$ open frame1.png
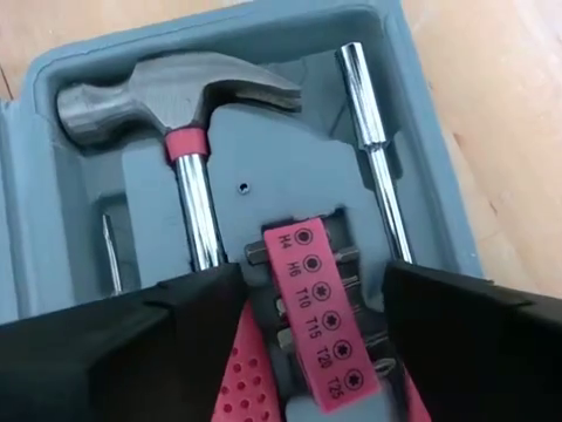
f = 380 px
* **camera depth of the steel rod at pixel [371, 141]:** 4.4 inches
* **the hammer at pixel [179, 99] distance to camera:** 4.4 inches
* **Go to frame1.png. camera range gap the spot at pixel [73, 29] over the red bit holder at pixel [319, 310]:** 1.6 inches
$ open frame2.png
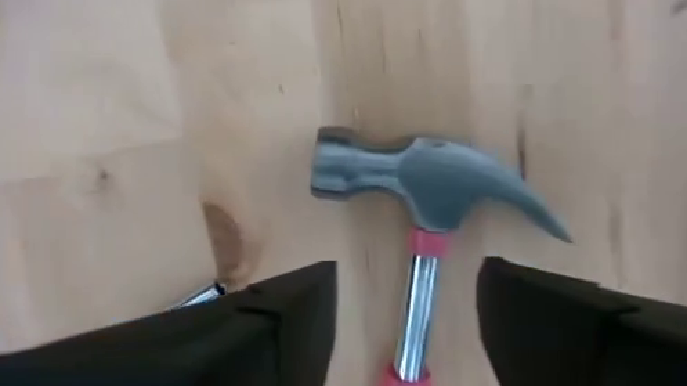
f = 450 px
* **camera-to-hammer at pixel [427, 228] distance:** 5.1 inches
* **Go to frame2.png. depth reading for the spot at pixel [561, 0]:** 4.8 inches
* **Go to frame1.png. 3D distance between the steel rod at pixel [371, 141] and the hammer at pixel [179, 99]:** 2.3 inches
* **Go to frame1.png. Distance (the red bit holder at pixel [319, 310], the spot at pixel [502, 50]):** 4.5 inches
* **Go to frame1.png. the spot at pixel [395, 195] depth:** 4.4 inches
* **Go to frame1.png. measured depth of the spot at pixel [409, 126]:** 4.4 inches
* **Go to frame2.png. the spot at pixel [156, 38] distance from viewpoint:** 5.1 inches
